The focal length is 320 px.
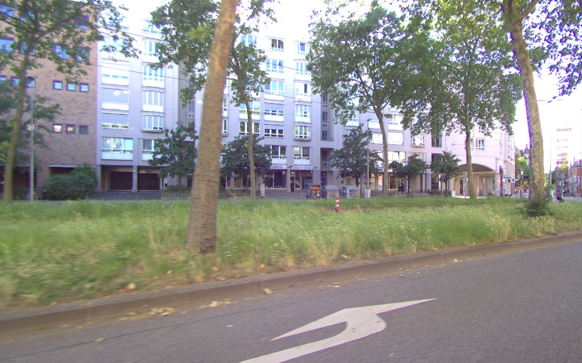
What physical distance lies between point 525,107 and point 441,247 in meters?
8.79

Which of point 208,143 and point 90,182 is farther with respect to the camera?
point 90,182

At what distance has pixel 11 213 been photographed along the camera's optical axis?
38.3 ft

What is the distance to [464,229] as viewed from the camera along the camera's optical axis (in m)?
7.73

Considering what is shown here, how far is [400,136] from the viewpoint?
47.4 metres

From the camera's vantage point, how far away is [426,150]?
159ft

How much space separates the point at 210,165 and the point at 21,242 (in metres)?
3.40

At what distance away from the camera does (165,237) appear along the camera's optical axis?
21.5ft

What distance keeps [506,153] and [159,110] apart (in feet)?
203

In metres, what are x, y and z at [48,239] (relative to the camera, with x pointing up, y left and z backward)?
(-0.98, 4.23, -5.71)

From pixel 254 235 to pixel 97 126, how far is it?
120 ft

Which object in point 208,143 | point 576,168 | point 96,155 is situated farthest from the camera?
point 576,168

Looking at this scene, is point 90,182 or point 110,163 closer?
point 90,182

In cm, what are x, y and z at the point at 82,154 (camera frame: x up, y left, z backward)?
(281, 2246, -3524)

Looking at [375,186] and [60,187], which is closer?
[60,187]

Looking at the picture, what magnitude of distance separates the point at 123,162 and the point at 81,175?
475 cm

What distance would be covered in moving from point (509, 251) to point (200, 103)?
7.15 metres

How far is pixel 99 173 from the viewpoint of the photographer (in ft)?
128

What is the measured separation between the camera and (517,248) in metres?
7.39

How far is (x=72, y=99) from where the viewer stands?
35.0 m

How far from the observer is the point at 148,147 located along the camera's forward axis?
37.6 meters

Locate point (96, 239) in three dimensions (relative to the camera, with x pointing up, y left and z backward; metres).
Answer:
(-0.99, 3.48, -5.85)

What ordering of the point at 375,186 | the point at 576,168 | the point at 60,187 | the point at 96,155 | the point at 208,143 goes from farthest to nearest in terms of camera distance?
the point at 576,168 > the point at 375,186 > the point at 96,155 > the point at 60,187 > the point at 208,143
